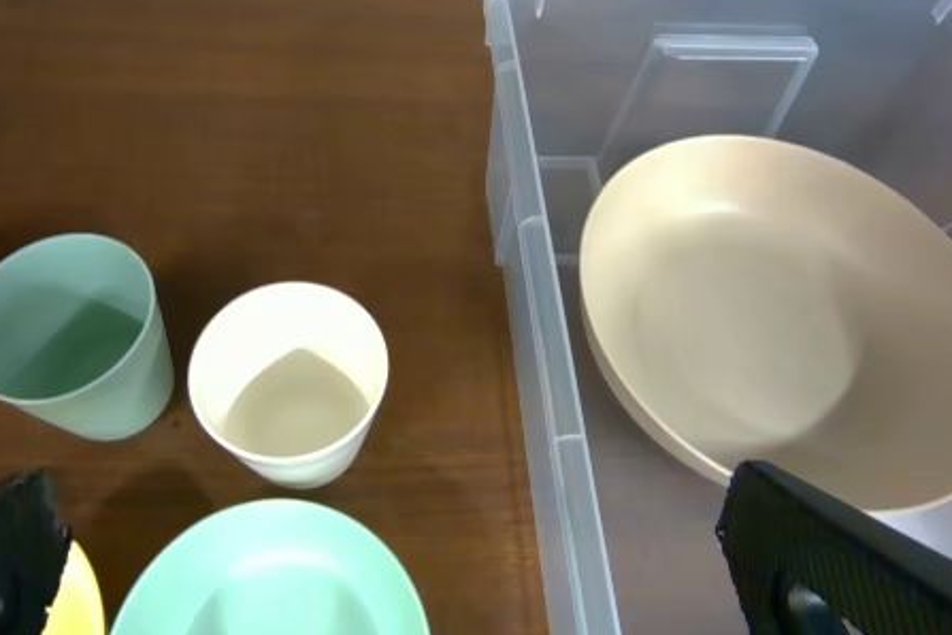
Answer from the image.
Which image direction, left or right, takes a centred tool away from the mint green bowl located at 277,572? right
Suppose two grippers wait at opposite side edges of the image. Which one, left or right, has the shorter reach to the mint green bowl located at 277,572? left
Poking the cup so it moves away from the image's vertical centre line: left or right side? right
